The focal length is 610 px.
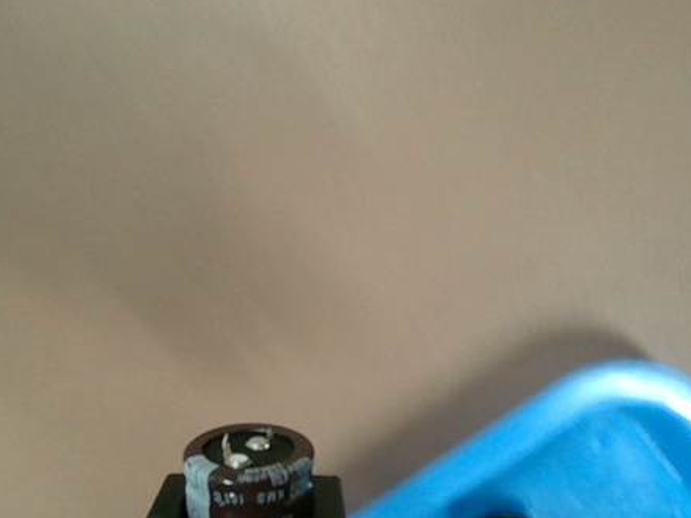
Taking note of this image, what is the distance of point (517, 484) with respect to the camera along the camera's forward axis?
0.805ft

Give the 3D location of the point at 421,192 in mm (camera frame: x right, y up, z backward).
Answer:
(30, 26, -247)

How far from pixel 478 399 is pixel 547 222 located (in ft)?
0.247

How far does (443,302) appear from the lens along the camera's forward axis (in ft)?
0.817

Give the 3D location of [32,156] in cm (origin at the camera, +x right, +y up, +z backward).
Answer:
(-14.2, 4.7, -26.6)

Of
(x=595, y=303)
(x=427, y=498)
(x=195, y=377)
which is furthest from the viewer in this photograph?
(x=195, y=377)

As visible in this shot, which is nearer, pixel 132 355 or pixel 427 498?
pixel 427 498

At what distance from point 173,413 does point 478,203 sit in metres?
0.160

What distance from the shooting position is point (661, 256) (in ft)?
0.782

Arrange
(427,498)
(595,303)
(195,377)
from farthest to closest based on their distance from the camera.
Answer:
1. (195,377)
2. (595,303)
3. (427,498)

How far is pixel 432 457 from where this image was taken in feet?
0.833

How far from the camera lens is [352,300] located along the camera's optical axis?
25.3cm

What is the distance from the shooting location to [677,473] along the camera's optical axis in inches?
9.39

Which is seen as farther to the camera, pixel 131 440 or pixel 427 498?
pixel 131 440

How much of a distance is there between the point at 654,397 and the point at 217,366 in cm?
16.8

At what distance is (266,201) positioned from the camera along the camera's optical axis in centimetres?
25.5

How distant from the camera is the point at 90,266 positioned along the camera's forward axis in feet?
0.874

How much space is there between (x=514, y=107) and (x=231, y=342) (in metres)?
0.148

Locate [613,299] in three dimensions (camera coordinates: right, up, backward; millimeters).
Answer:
(102, -16, -241)

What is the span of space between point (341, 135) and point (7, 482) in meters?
0.232

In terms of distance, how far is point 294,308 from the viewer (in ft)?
0.842

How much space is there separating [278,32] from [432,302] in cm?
12.5

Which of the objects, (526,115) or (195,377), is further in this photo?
(195,377)
